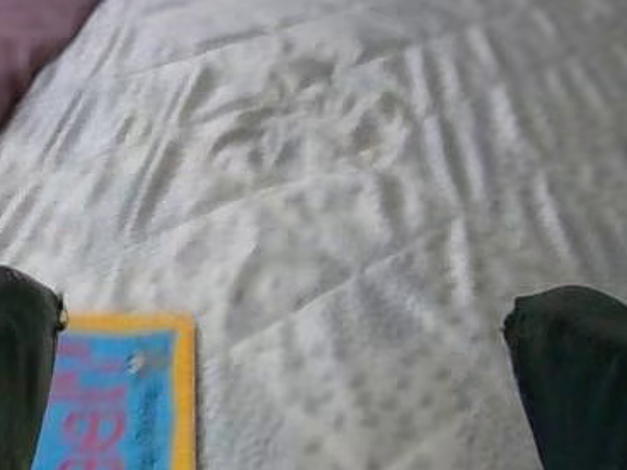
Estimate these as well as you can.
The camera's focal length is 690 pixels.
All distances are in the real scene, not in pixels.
Measured point to point, point x=181, y=111 and point x=135, y=361 are 0.25 m apart.
Between point x=253, y=232 and point x=573, y=469, the object deeper in the scene is point x=253, y=232.
Of point x=542, y=344 and point x=135, y=361, nearest the camera position is point x=542, y=344.
Seen from the camera, point x=181, y=111 lies at a depth of 0.52 m.
The camera is separated from point x=568, y=251 by 0.44 m.
Point x=253, y=232 and point x=573, y=469 are 0.34 m apart.
The scene depth at point x=302, y=58 is 0.61 m.
The real-world distance between point x=542, y=344 and point x=302, y=58 is approximately 0.55 m.
